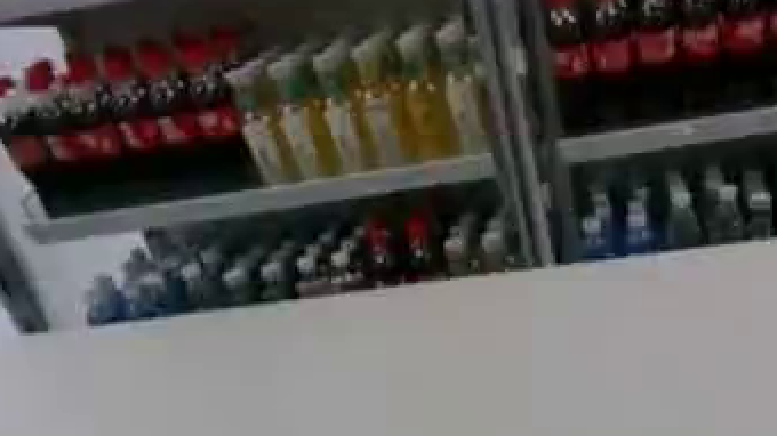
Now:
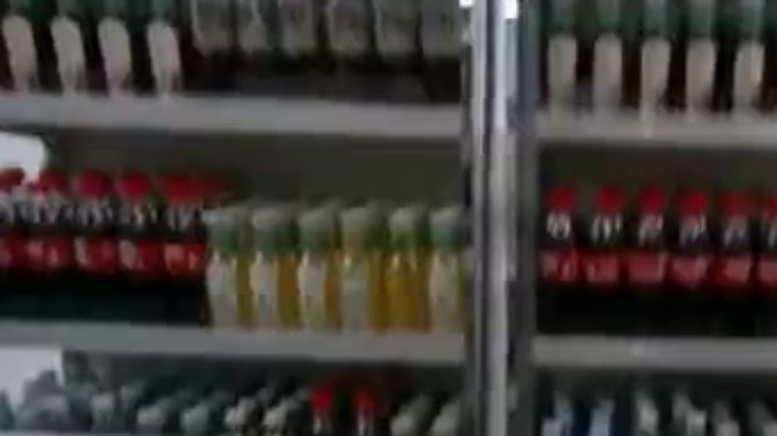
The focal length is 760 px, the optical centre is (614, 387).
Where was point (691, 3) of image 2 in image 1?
out of view
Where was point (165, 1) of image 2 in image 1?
out of view
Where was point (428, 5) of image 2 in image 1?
out of view
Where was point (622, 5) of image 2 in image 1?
out of view
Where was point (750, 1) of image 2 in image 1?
out of view
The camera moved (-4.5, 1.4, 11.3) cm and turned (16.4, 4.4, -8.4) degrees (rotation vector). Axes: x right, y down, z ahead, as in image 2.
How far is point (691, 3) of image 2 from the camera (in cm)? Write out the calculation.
In image 1: out of view, so can't triangulate
Depth ≈ 78.8 cm
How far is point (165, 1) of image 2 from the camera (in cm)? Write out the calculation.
In image 1: out of view, so can't triangulate
Depth ≈ 80.9 cm
